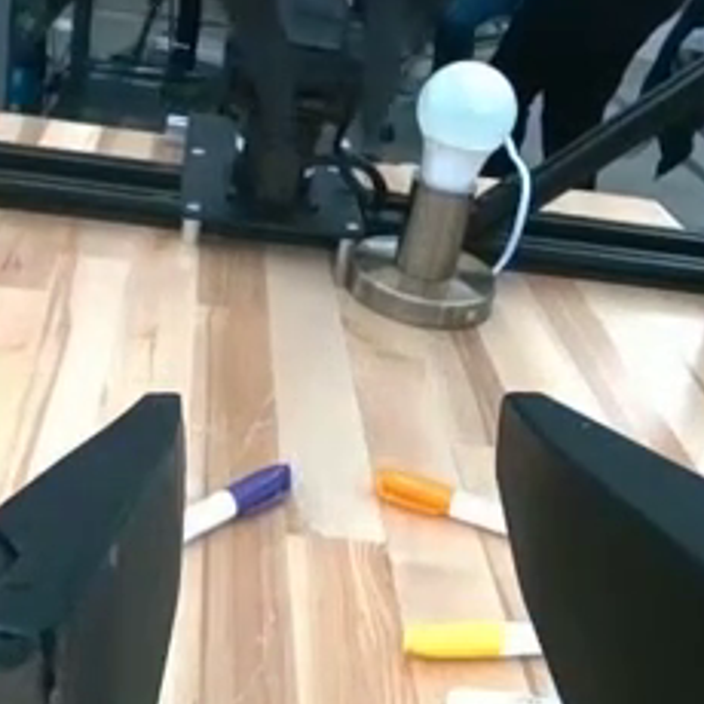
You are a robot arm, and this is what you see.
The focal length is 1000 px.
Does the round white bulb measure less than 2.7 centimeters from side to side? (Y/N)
N

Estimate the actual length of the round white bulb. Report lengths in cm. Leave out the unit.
7.6

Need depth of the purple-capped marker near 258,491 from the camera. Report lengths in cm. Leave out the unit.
42.9

